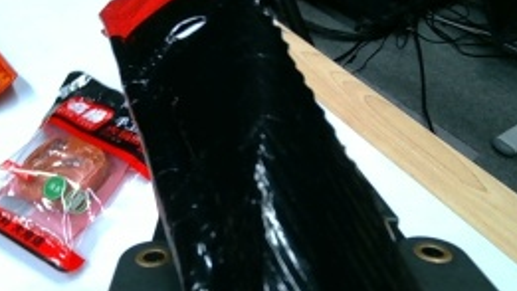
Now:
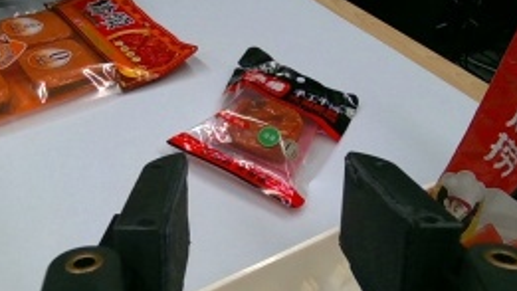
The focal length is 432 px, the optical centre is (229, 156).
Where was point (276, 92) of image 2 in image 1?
[91, 124]
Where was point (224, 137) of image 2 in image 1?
[9, 191]
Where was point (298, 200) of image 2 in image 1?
[73, 263]
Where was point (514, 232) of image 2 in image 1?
out of view
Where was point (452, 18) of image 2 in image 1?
out of view
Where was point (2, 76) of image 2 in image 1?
out of view
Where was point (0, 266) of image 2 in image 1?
out of view
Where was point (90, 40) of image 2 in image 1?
out of view
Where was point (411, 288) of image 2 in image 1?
on the gripper
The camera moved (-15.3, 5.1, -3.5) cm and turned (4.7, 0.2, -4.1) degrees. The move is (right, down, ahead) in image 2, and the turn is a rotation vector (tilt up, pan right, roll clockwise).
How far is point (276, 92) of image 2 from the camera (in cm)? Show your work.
Same point in image 1: (91, 124)
Lens distortion: small
Without the rotation = (91, 124) rotated by (-4.7, -0.2, 4.1) degrees = (91, 150)
Shift in x = 91 − 276 = -185 px
Pixels from centre = 91 − 229 = -138 px
Depth = (focal length × move right − pixels from centre × move ahead) / shift = (432 × (-15.3) − (-138) × (-3.5)) / (-185) = (-6609.6 − 483) / (-185) = -7092.6 / (-185) = 38.3 cm
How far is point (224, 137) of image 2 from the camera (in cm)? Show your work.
Same point in image 1: (9, 191)
Lens distortion: small
Without the rotation = (9, 191) rotated by (-4.7, -0.2, 4.1) degrees = (2, 211)
Shift in x = 2 − 224 = -222 px
Pixels from centre = 2 − 229 = -227 px
Depth = (focal length × move right − pixels from centre × move ahead) / shift = (432 × (-15.3) − (-227) × (-3.5)) / (-222) = (-6609.6 − 794.5) / (-222) = -7404.1 / (-222) = 33.4 cm
